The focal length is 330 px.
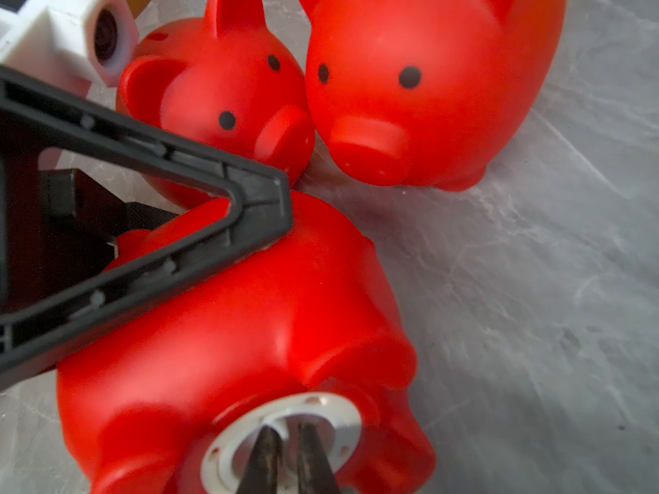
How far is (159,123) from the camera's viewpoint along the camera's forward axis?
0.139 metres

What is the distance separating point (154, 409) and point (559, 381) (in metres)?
0.143

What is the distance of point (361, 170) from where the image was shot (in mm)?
155

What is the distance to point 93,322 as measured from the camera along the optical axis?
0.062 m

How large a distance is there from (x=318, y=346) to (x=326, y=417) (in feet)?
0.083

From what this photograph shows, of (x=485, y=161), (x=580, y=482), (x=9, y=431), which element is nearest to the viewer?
(x=580, y=482)

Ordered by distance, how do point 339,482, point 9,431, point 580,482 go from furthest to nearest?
point 9,431 > point 580,482 > point 339,482

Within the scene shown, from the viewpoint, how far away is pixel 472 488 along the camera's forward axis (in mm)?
127

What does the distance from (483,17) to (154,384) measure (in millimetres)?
139

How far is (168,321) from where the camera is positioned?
2.87 inches

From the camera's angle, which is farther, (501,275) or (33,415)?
(33,415)

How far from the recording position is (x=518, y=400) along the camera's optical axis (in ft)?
0.447

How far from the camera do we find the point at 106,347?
2.82 inches

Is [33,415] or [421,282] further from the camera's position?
[33,415]

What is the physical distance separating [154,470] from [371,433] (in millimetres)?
57

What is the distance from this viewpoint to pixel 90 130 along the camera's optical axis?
0.068m

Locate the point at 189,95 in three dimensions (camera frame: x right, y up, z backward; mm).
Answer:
(-62, 62, -139)

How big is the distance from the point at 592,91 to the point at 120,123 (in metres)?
0.227

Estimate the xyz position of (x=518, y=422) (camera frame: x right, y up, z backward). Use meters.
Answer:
(0.070, -0.062, -0.133)

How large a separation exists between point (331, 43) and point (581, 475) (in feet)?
0.558

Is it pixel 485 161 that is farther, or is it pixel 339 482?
pixel 485 161

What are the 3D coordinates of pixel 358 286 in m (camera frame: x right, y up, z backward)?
(0.007, -0.010, -0.086)

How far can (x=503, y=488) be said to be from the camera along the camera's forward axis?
12.5cm
